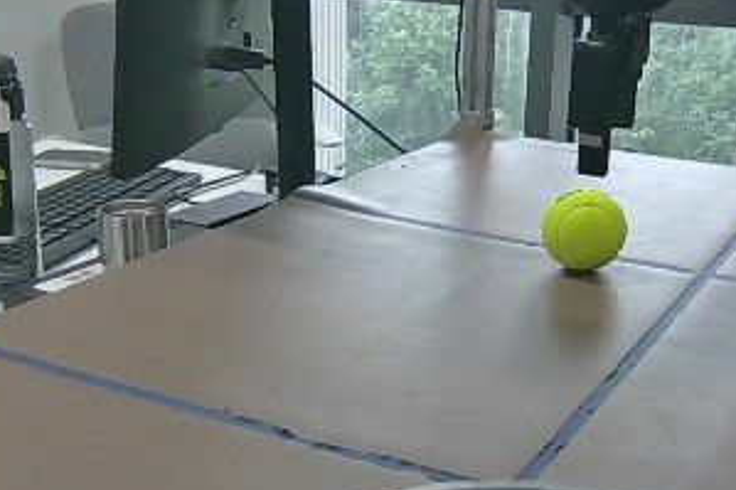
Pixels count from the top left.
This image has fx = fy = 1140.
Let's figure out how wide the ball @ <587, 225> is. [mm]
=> 64 mm or so.
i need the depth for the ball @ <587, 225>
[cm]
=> 88.8 cm or so.
